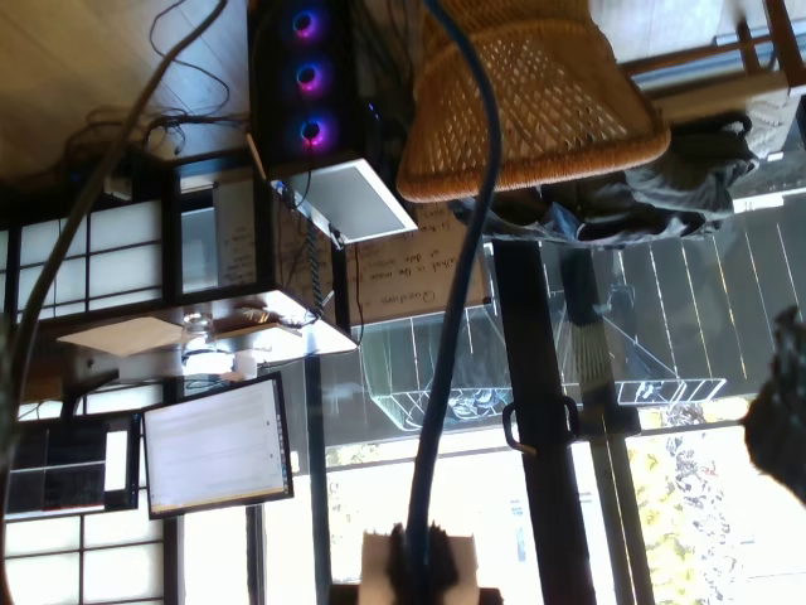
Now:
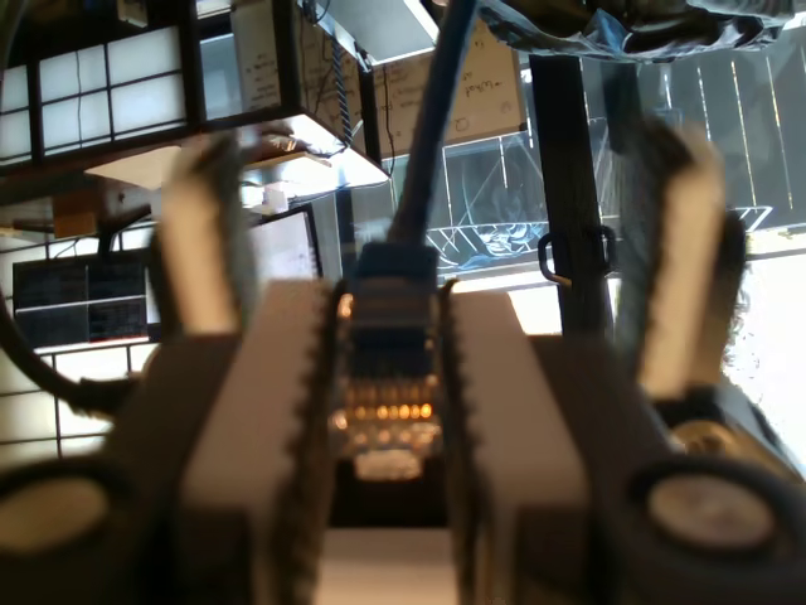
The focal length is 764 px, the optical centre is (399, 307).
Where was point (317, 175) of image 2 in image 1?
[288, 344]
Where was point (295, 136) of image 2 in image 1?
[268, 309]
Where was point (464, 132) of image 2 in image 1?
[431, 304]
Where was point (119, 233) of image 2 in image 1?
[83, 397]
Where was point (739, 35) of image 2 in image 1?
[684, 227]
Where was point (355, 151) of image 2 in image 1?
[326, 322]
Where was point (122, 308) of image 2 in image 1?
[80, 474]
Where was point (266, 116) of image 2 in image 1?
[241, 292]
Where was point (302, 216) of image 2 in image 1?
[271, 383]
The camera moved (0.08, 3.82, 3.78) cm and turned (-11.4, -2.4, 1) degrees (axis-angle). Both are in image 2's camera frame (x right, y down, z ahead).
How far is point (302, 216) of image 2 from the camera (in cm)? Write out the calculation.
In image 1: (271, 383)
Lens distortion: small
Without the rotation = (271, 383) rotated by (11.4, 2.4, -1) degrees = (304, 232)
Parallax in y = 232 − 216 = 16 px
Pixels from centre = 232 − 307 = -75 px
Depth = (focal length × move down − pixels from centre × move ahead) / parallax = (764 × 3.82 − (-75) × 3.78) / 16 = (2918.48 − (-283.5)) / 16 = 3201.98 / 16 = 200.1 cm
